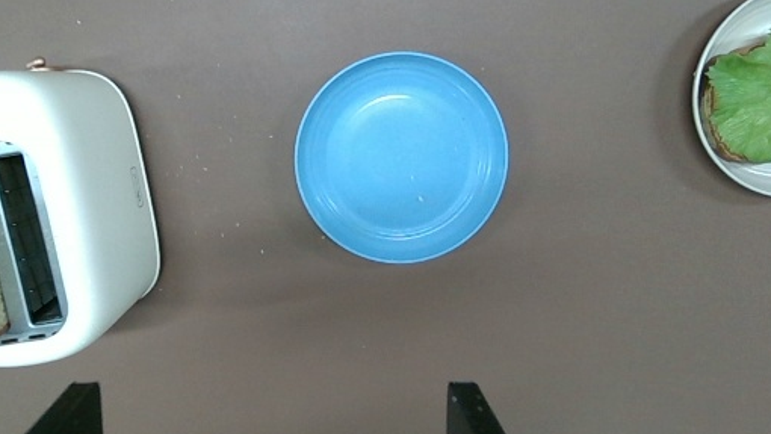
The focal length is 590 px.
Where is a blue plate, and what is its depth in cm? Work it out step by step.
Location: (401, 144)
Opposite edges: (295, 157), (507, 157)
Size in the image = 507 - 295 = 212 px
True size: about 19.8 cm
Depth = focal length * true size / size in the image = 590 * 19.8 / 212 = 55.1 cm
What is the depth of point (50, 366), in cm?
61.3
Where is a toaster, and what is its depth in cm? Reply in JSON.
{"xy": [44, 139], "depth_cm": 41.9}
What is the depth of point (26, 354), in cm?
43.8
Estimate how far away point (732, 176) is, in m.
0.538
